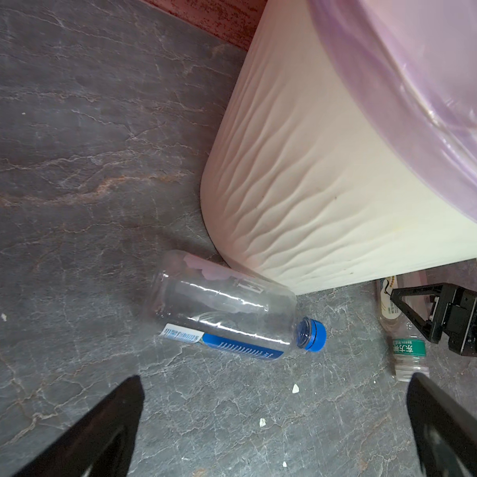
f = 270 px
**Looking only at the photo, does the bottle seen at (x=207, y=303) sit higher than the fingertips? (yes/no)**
Yes.

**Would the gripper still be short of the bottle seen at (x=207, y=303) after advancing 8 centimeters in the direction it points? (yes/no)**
Yes.

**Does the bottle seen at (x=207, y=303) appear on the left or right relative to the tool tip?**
The answer is left.

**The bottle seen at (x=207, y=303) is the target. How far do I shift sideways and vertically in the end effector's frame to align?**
It's 5.2 centimeters left and 5.4 centimeters down in the gripper's frame.

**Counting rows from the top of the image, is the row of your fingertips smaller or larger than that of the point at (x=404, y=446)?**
The row number is smaller for the fingertips.

